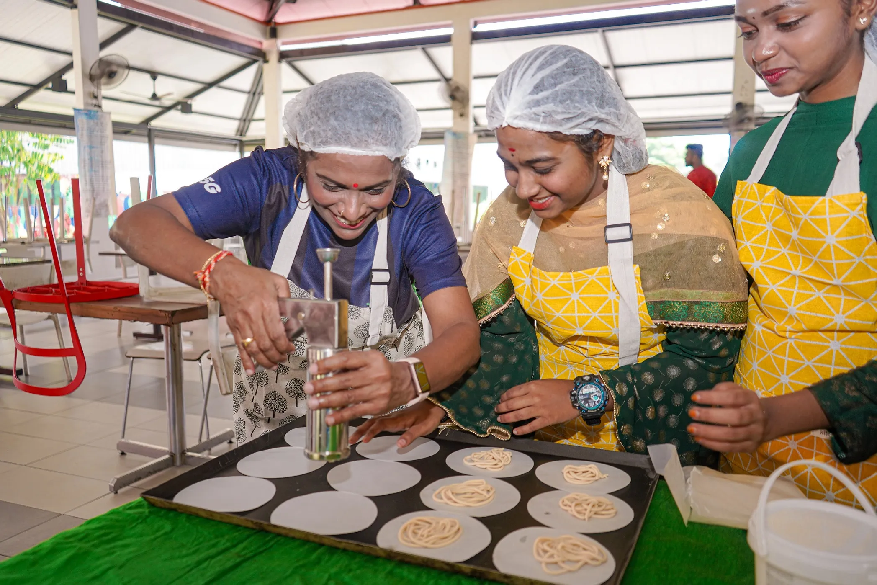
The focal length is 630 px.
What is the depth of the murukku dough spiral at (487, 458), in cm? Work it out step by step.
Endpoints: (463, 459), (511, 459)
Physical size ~ 10.7 cm
Size in the image = 511 - 463 = 48 px
Depth = focal length * physical size / size in the image = 630 * 10.7 / 48 = 140.4 cm
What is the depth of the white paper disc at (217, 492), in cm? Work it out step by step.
Endpoints: (173, 497), (275, 492)
Physical size ~ 19.9 cm
Size in the image = sqrt((275 - 173)**2 + (497 - 492)**2) = 102 px
Depth = focal length * physical size / size in the image = 630 * 19.9 / 102 = 122.9 cm
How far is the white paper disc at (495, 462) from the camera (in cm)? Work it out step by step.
Endpoints: (446, 461), (533, 464)
Physical size ~ 19.5 cm
Size in the image = sqrt((533 - 446)**2 + (464 - 461)**2) = 87 px
Depth = focal length * physical size / size in the image = 630 * 19.5 / 87 = 141.2 cm
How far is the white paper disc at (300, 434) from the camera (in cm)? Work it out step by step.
Endpoints: (289, 430), (354, 430)
Physical size ~ 15.9 cm
Size in the image = 354 - 289 = 65 px
Depth = focal length * physical size / size in the image = 630 * 15.9 / 65 = 154.1 cm
